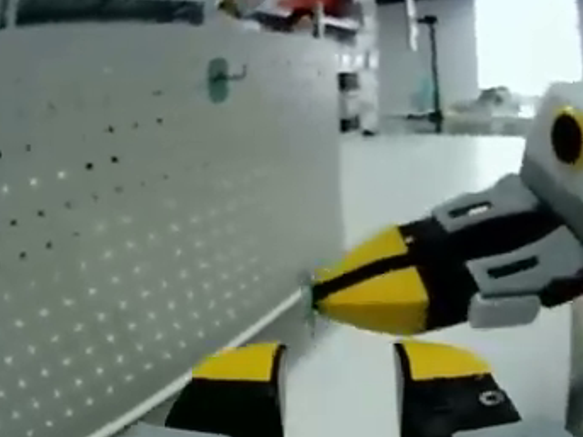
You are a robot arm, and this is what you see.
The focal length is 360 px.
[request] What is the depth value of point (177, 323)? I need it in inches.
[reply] About 14.2 inches.
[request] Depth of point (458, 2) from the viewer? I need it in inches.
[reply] About 165.2 inches.
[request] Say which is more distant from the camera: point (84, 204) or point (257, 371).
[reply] Point (84, 204).
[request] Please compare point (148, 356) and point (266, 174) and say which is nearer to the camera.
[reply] Point (148, 356).
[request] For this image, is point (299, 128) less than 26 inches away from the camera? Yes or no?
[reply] Yes.
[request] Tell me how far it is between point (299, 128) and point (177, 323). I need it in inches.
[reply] About 11.6 inches.
